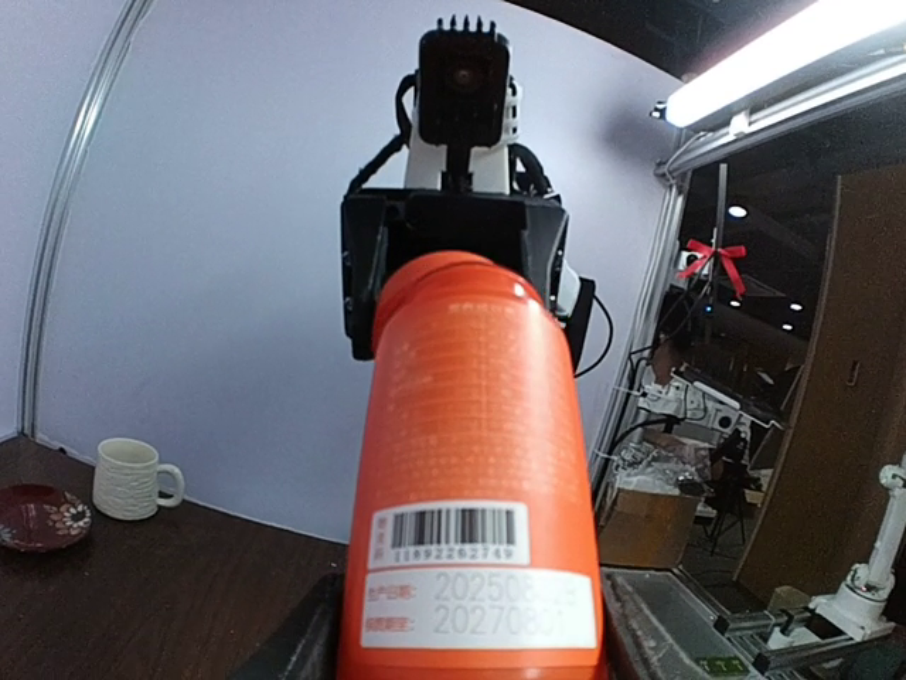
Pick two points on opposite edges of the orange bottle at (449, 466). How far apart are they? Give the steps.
Physical size ≈ 4.5 cm
Opposite edges: (360, 466), (585, 466)
Size in pixels = 585 - 360 = 225 px
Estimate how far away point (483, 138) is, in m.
0.182
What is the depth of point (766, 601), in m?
2.206
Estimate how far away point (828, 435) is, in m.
2.162
